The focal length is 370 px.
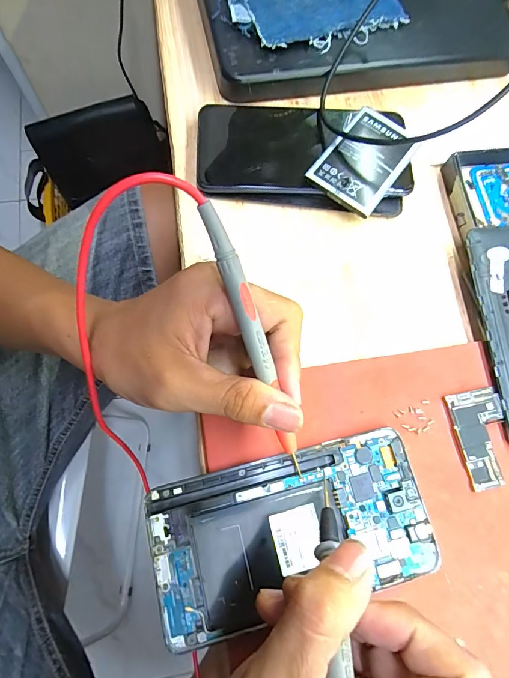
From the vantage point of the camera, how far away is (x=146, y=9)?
0.717m

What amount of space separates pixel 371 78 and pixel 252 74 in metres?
0.099

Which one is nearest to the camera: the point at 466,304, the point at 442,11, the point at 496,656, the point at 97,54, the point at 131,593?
the point at 496,656

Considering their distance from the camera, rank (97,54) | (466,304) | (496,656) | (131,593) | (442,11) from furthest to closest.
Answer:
(131,593), (97,54), (442,11), (466,304), (496,656)

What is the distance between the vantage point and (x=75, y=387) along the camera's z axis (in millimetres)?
367

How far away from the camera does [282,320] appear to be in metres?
0.168

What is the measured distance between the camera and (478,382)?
23.1 cm

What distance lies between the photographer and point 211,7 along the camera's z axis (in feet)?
0.919

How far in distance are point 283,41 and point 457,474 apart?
32.2 centimetres

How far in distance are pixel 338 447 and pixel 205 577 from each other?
3.85 inches

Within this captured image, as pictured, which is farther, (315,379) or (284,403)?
(315,379)

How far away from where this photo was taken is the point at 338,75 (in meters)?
0.286

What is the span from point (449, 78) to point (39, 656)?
640mm

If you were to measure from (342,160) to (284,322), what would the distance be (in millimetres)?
159

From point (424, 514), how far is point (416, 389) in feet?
0.233

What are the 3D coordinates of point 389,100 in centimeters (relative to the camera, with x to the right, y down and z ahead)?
(11.4, -20.1, 31.0)

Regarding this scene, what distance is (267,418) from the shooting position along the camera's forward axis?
16.9 cm

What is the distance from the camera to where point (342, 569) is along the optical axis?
14.3 cm

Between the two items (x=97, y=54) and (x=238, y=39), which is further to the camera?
(x=97, y=54)

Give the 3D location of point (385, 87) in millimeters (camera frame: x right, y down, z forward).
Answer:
(109, -209, 306)

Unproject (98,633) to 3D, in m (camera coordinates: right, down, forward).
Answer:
(-0.316, 0.598, 0.743)

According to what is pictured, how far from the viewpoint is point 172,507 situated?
0.645ft

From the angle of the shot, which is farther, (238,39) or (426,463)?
(238,39)
